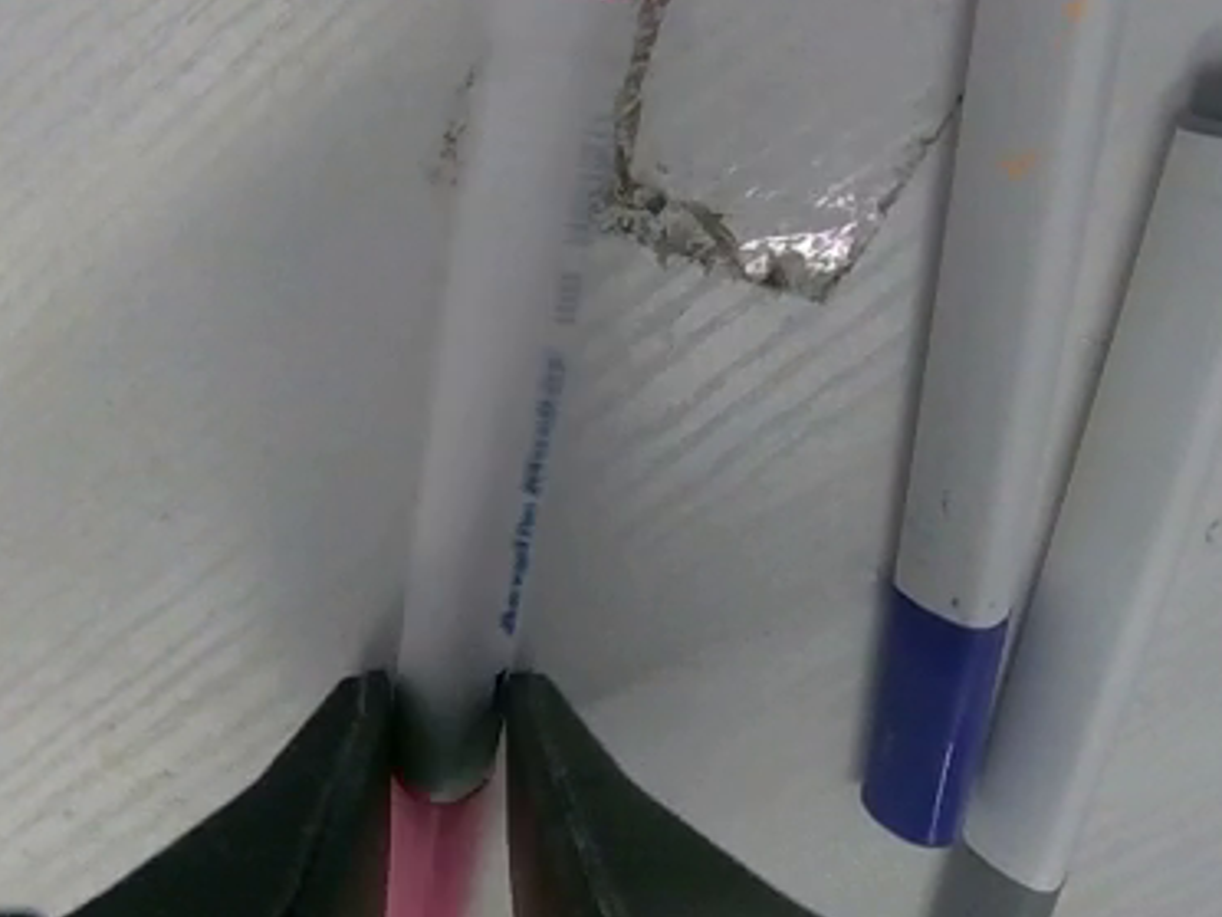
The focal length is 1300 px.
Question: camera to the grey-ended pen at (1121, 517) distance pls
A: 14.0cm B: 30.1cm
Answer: A

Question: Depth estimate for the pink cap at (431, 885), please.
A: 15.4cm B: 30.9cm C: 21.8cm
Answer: A

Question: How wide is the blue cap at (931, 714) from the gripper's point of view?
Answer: 1.2cm

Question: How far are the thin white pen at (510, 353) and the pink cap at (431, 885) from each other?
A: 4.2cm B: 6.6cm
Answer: B

